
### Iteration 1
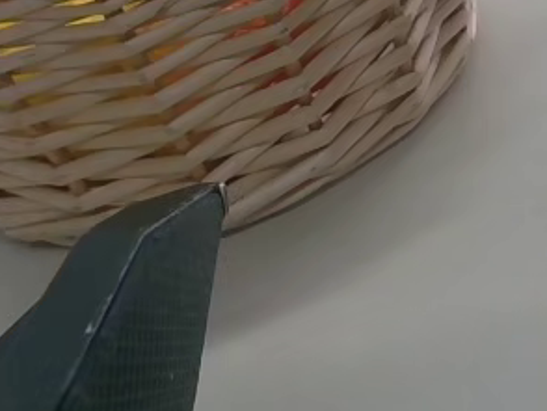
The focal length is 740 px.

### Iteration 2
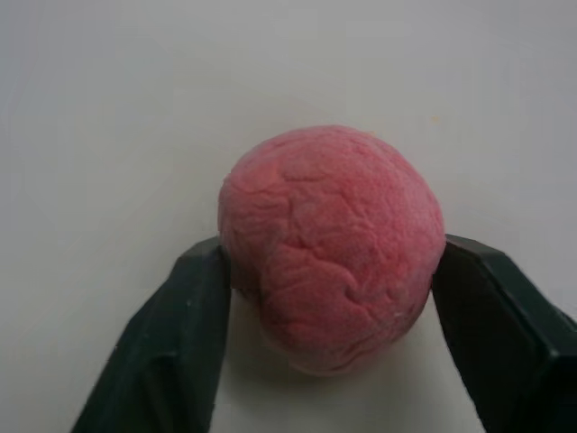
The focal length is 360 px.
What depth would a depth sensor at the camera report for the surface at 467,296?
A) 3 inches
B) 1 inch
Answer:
A) 3 inches
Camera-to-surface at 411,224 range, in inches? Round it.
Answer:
3 inches
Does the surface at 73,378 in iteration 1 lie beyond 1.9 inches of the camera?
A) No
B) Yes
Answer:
B) Yes
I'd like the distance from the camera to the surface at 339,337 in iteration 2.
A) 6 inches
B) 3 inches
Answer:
B) 3 inches
